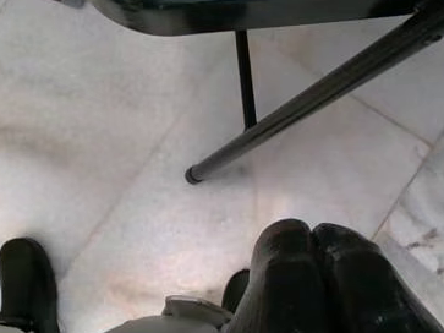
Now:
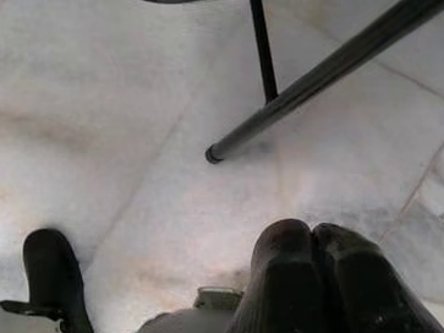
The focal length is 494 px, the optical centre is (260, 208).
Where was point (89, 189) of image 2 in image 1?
[69, 201]
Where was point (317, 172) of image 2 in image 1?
[291, 198]
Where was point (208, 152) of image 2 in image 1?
[188, 172]
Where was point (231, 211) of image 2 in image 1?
[207, 231]
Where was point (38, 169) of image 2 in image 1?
[19, 179]
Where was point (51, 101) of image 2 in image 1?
[38, 114]
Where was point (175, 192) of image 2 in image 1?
[153, 210]
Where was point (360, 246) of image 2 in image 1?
on the gripper
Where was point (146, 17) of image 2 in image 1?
[136, 41]
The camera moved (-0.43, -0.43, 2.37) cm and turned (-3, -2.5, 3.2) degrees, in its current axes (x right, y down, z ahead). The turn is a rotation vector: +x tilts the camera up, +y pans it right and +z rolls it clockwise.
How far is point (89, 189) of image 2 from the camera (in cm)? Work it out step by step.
Same point in image 1: (69, 201)
Lens distortion: small
Without the rotation = (69, 201) rotated by (3, 2.5, -3.2) degrees = (92, 185)
Parallax in y = 185 - 189 = -4 px, too small to triangulate
Depth by eye ≈ 67.1 cm
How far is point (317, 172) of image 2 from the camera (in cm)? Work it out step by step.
Same point in image 1: (291, 198)
Lens distortion: small
Without the rotation = (291, 198) rotated by (3, 2.5, -3.2) degrees = (311, 170)
Parallax in x = 311 - 317 = -6 px, too small to triangulate
Depth by eye ≈ 64.7 cm
